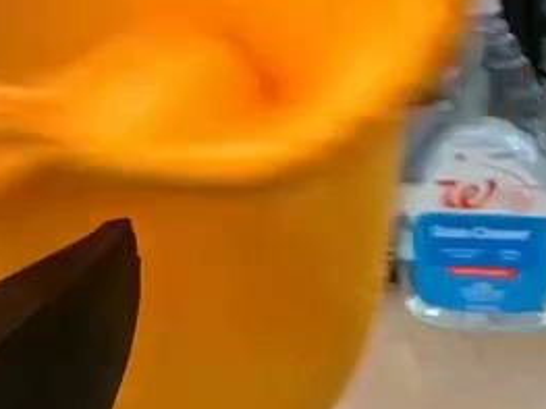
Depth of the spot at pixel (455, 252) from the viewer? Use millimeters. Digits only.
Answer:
475
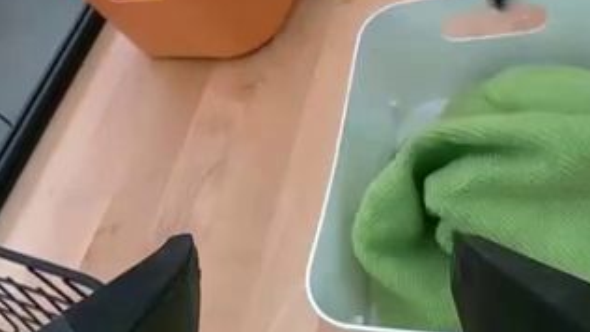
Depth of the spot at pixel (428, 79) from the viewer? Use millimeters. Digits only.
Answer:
369
